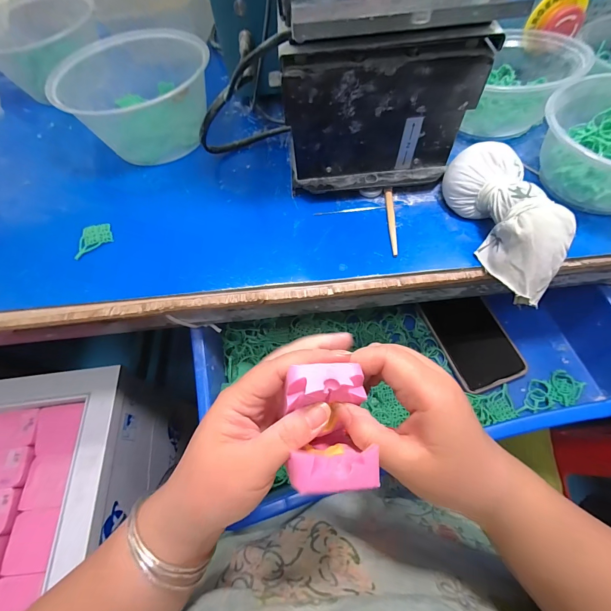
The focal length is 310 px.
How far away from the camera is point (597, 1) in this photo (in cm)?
32.6

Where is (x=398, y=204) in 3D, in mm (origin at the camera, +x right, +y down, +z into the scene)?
(93, -100, 308)

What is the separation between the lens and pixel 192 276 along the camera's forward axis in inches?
11.19

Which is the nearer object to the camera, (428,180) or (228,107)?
(428,180)

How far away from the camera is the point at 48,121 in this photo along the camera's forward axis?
42.2 centimetres

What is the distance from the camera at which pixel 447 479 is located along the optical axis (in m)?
0.164

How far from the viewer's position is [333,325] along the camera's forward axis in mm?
377

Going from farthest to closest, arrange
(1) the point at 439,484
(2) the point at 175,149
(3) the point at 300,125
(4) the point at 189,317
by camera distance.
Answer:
(2) the point at 175,149
(4) the point at 189,317
(3) the point at 300,125
(1) the point at 439,484

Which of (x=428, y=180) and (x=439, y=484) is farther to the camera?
(x=428, y=180)

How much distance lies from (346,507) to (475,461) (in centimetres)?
14.2

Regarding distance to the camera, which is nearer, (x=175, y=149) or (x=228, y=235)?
(x=228, y=235)

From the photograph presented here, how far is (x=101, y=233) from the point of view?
312 millimetres

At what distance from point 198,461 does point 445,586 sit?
8.00 inches

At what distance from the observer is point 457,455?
16.4 cm

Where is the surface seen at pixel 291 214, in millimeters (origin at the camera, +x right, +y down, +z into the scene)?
(-14, -92, 313)

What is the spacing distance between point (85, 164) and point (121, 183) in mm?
71

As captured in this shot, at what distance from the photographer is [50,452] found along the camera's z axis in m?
0.397

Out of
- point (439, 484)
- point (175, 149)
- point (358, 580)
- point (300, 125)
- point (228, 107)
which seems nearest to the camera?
point (439, 484)

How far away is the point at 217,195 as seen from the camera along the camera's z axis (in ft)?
1.087

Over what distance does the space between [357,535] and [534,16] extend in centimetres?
54.0

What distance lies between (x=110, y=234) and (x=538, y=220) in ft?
1.246

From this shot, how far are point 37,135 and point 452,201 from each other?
1.706ft

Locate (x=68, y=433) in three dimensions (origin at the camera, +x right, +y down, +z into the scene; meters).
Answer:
(-0.314, 0.170, 0.409)
